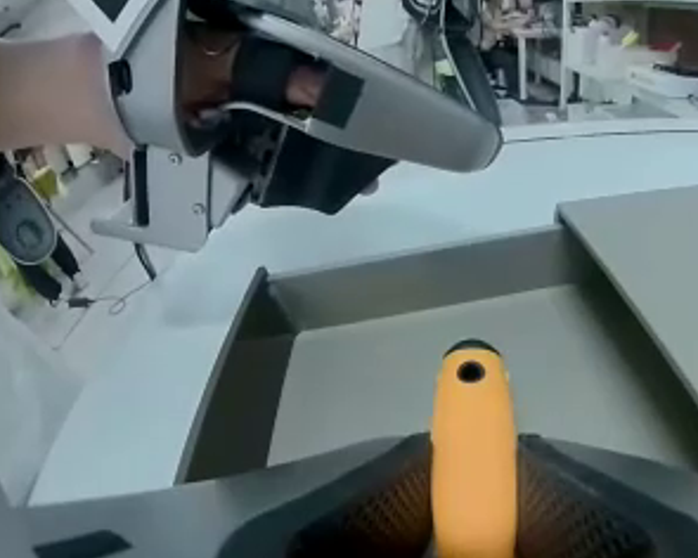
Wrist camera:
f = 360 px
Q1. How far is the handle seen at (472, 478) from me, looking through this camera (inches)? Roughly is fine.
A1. 4

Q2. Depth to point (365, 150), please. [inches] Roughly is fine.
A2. 5

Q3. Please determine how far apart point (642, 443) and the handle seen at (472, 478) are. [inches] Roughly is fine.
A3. 2

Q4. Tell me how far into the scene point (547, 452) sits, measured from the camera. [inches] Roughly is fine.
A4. 3

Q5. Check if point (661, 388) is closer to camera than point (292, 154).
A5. yes

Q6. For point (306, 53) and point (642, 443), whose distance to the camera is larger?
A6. point (306, 53)

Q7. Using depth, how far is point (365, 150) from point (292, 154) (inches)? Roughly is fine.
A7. 2

